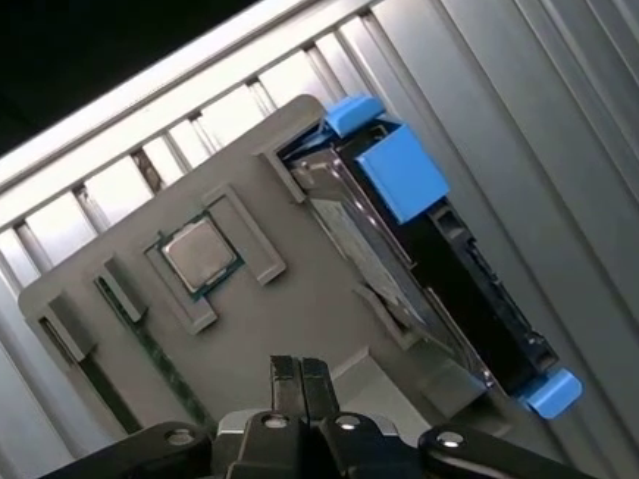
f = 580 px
The processor chip near [200, 254]: how wide? Roughly is fine. Use a full sentence.
The real-world width of the processor chip near [200, 254] is close to 3 centimetres.

If I'm looking through this camera, how far away is the processor chip near [200, 254]? Roughly is fine. Use a full sentence.
The distance between the lens and the processor chip near [200, 254] is 32 centimetres.

